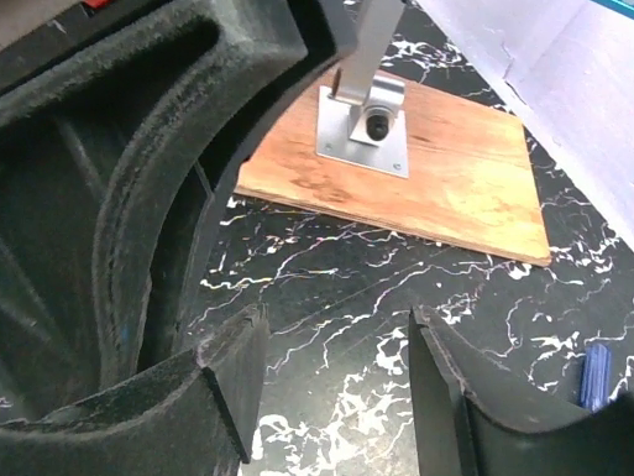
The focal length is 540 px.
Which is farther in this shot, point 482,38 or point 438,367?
point 482,38

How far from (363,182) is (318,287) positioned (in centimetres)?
12.6

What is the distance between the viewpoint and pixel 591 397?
467mm

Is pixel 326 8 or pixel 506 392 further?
pixel 326 8

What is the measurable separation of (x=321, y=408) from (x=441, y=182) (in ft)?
0.91

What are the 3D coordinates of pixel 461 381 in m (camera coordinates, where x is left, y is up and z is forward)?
(-0.024, -0.024, 0.086)

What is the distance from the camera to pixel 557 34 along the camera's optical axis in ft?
2.15

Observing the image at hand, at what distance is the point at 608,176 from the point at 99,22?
693 mm

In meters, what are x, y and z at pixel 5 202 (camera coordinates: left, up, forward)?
(0.060, 0.007, 0.108)

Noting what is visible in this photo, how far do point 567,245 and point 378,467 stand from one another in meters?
0.35

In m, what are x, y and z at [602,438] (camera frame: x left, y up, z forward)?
(-0.020, -0.014, 0.036)

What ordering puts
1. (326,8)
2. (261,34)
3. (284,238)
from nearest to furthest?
1. (261,34)
2. (326,8)
3. (284,238)

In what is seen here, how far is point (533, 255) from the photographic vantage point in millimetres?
547

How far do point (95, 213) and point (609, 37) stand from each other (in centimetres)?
67.4

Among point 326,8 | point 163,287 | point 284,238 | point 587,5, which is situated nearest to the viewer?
point 326,8

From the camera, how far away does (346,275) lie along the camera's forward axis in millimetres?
478

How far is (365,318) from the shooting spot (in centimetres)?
45.9

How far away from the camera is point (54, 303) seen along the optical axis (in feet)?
0.38

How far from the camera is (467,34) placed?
747 millimetres

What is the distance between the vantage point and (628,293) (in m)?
0.58

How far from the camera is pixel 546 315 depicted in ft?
1.72
